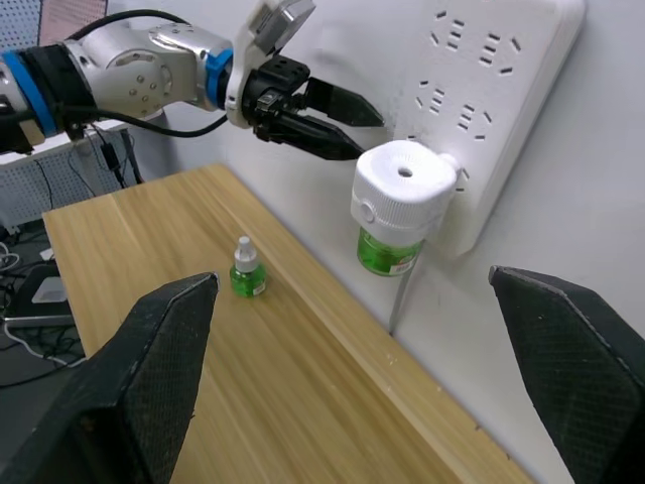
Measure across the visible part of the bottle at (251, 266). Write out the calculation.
Physical size ≈ 3.7 cm
Opposite edges: (232, 266), (263, 266)
Apparent size = 263 − 232 = 31 px
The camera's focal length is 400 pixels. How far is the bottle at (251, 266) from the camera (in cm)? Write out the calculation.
Depth = focal length × physical size / apparent size = 400 × 3.7 / 31 = 47.7 cm
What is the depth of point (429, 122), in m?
0.260
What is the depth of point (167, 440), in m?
0.070
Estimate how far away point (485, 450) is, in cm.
35.9
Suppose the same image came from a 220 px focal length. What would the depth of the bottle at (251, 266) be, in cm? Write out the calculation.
Depth = focal length × physical size / apparent size = 220 × 3.7 / 31 = 26.3 cm
